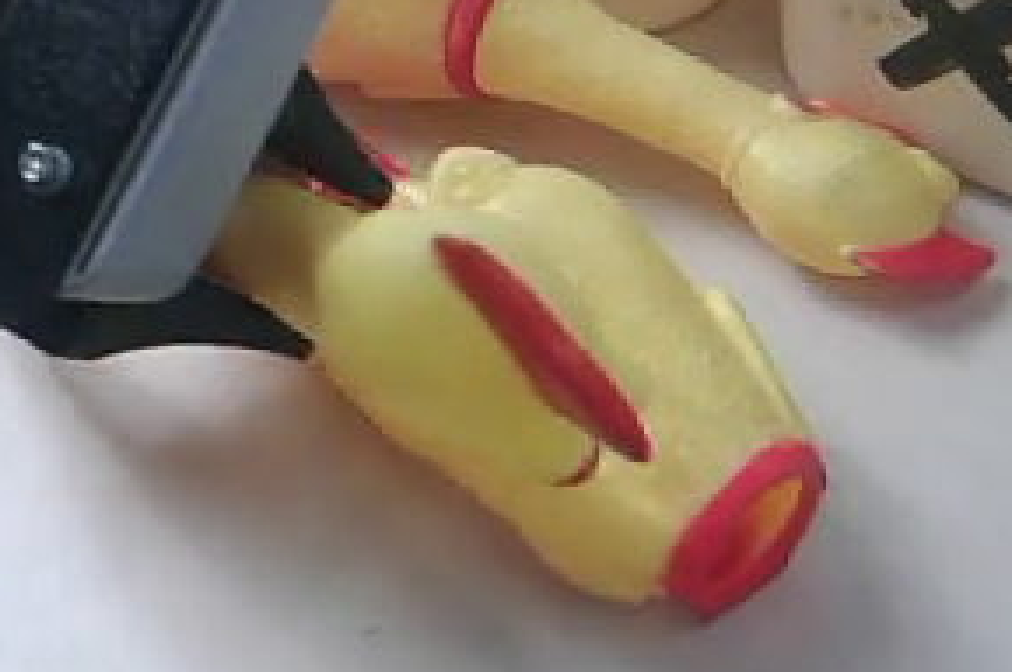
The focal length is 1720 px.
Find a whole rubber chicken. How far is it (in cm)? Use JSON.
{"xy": [586, 390], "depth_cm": 38.2}
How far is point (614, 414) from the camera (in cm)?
38.8
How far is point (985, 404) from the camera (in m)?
0.463
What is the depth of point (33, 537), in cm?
48.1
